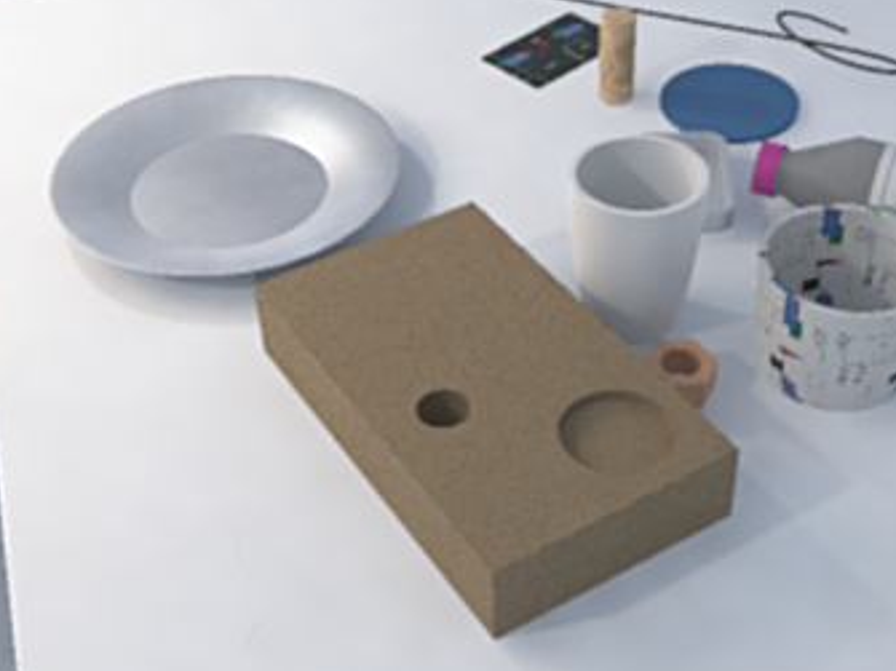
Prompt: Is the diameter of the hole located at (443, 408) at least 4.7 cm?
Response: no

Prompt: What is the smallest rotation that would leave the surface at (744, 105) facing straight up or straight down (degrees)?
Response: 0

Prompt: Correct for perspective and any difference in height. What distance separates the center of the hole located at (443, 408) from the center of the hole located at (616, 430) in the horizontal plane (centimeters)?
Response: 7.8

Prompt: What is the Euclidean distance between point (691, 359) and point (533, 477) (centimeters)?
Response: 13.8

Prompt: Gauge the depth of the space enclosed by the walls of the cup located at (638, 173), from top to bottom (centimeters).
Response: 8.3

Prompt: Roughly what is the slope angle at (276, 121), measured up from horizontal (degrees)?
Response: 21

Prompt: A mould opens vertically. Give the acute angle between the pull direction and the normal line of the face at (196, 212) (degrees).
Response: 0

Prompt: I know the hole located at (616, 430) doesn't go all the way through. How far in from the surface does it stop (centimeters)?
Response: 0.7

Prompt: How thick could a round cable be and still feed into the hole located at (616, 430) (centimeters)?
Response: 5.2

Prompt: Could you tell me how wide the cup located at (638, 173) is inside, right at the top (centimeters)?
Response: 6.1

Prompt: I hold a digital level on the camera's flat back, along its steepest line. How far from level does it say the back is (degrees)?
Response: 49

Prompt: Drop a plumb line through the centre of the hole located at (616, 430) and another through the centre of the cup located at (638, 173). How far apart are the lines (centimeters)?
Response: 13.0

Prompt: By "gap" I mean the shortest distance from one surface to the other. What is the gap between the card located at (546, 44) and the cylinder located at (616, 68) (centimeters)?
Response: 3.0

